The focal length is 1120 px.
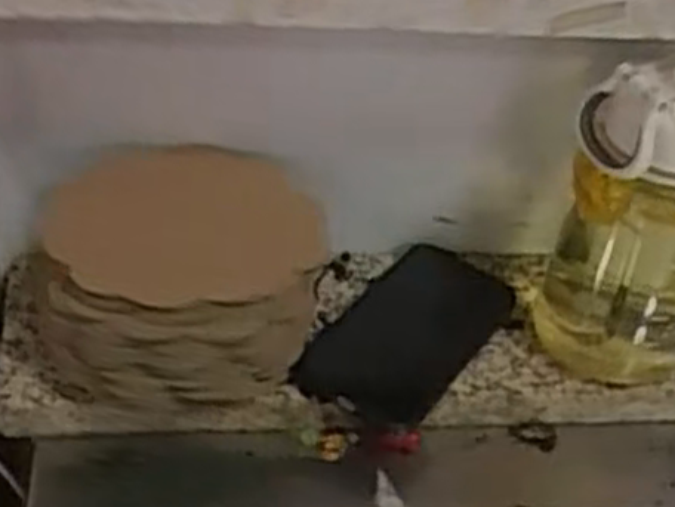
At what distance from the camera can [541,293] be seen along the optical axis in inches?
27.77

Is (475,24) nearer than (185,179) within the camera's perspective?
Yes

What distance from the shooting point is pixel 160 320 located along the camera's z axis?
53.6cm

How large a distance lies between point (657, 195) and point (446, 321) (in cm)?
22.5

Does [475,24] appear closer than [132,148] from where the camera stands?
Yes

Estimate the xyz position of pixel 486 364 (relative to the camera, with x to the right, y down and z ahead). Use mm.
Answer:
(85, 63, 646)

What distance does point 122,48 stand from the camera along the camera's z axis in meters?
0.588

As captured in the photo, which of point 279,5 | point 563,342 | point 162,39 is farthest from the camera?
point 563,342

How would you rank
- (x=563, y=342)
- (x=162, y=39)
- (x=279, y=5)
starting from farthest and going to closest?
(x=563, y=342) > (x=162, y=39) > (x=279, y=5)

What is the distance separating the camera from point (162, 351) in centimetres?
54.0

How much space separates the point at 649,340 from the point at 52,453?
13.29 inches

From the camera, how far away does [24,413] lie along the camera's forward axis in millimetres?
584

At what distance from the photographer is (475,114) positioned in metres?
0.672

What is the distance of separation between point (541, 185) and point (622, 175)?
140mm

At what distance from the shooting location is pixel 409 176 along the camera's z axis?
2.270 feet

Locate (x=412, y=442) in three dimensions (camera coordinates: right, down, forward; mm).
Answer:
(41, 104, 623)

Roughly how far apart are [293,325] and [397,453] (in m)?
0.105

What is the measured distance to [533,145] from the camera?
69.5 centimetres

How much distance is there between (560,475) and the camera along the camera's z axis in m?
0.648

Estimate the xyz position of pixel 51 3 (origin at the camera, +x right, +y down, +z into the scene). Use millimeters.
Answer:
(-130, -113, 503)

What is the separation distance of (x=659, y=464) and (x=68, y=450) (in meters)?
0.329

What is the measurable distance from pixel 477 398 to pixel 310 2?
0.800 feet

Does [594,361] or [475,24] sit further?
[594,361]
